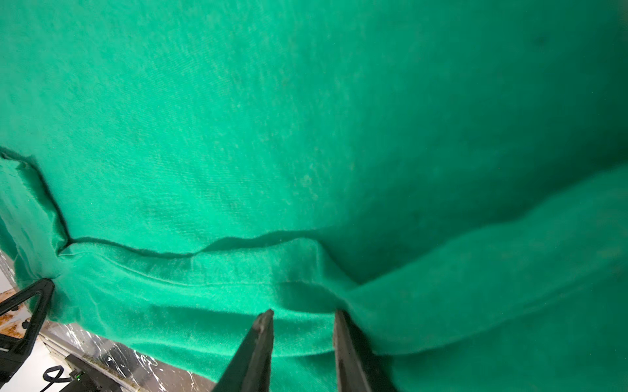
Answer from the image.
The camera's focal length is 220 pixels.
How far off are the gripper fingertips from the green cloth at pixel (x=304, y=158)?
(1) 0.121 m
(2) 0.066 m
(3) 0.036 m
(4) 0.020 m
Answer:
(2) 0.066 m
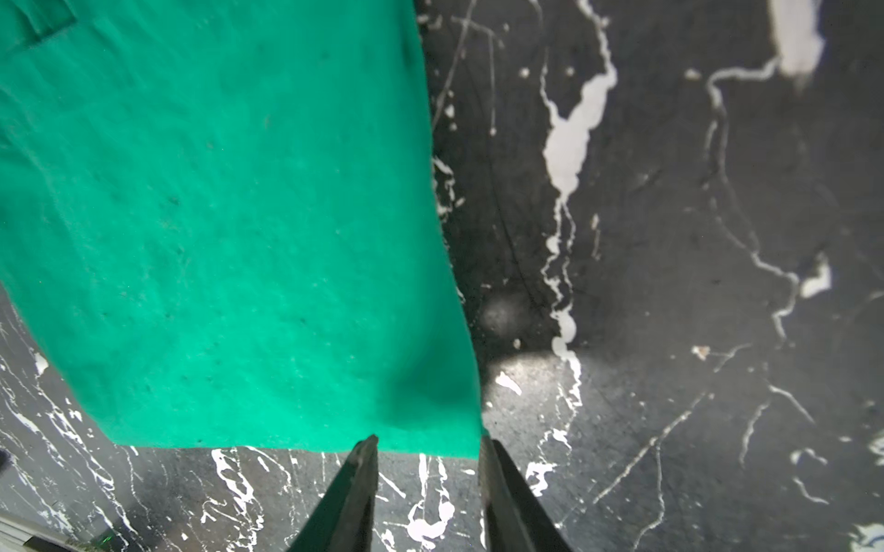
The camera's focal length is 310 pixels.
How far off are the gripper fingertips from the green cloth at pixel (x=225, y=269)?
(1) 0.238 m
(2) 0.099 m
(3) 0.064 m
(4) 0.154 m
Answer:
(2) 0.099 m
